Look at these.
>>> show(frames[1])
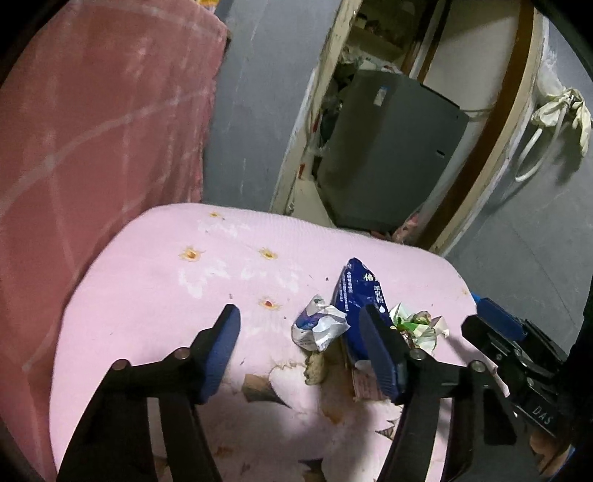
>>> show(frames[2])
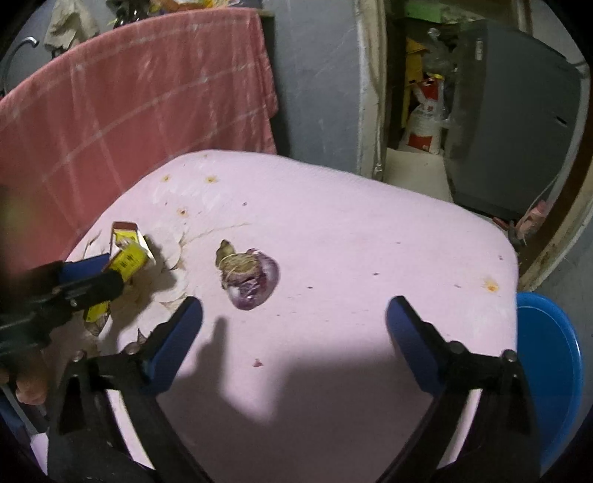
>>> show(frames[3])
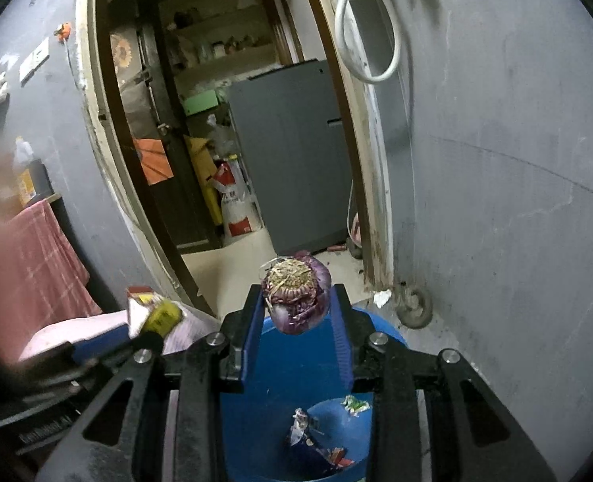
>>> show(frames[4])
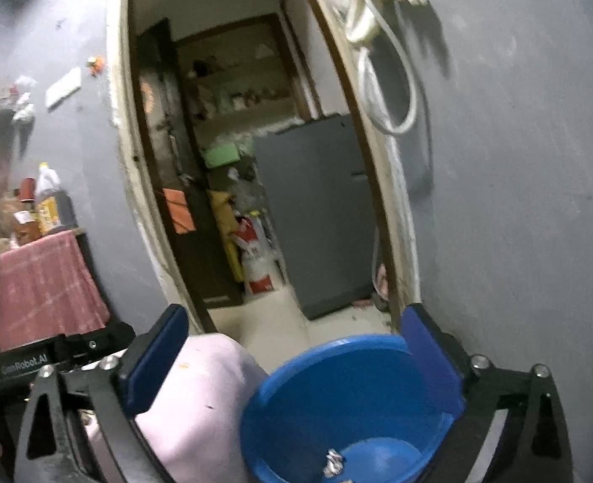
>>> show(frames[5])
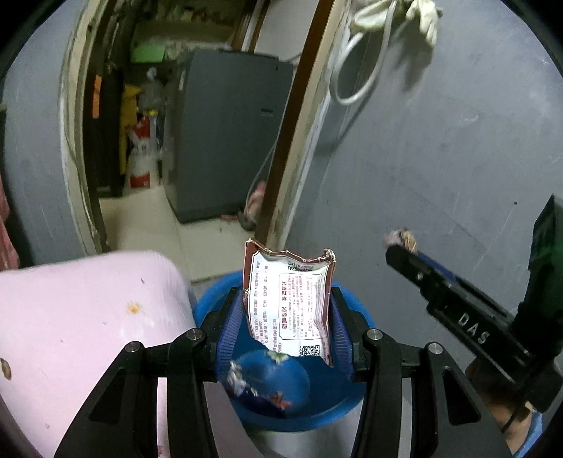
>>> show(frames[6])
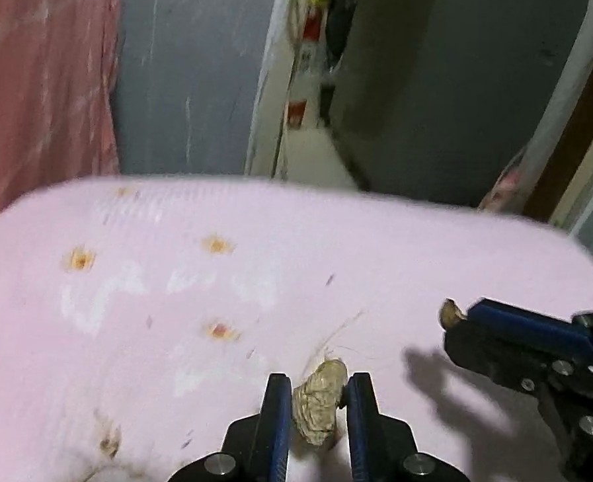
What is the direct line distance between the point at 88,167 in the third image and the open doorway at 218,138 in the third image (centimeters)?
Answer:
Roughly 106cm
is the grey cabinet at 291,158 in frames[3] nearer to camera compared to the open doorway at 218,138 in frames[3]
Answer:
Yes
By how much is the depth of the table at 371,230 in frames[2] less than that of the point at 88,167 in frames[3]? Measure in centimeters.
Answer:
31cm
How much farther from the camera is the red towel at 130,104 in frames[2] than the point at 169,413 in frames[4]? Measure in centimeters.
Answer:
3cm
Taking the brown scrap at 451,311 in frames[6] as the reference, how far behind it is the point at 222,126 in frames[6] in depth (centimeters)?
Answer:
Roughly 44cm
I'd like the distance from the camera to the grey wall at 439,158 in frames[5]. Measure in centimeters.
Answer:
Roughly 42cm
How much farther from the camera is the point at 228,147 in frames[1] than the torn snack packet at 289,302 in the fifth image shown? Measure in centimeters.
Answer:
40cm
